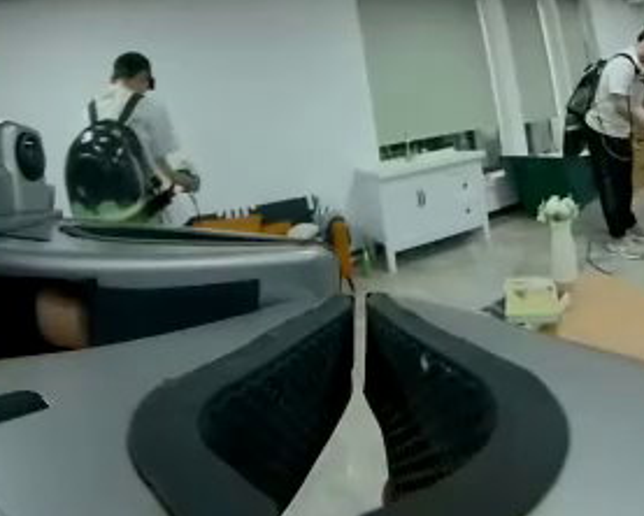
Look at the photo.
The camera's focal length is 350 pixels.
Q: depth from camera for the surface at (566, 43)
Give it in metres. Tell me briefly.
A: The depth is 3.17 m.
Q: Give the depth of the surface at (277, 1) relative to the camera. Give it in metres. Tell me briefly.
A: I'd say 2.41 m.
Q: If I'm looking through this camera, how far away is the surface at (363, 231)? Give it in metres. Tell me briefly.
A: Roughly 3.09 m.
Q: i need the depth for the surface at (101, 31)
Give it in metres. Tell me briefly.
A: 2.24 m from the camera.
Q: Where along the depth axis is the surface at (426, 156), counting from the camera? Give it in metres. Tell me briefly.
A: Roughly 2.84 m.
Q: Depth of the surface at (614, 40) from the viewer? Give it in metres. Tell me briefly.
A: I'd estimate 3.12 m.
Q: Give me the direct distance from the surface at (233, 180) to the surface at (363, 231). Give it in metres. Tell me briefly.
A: 1.19 m or so.
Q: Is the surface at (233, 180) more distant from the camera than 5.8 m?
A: no
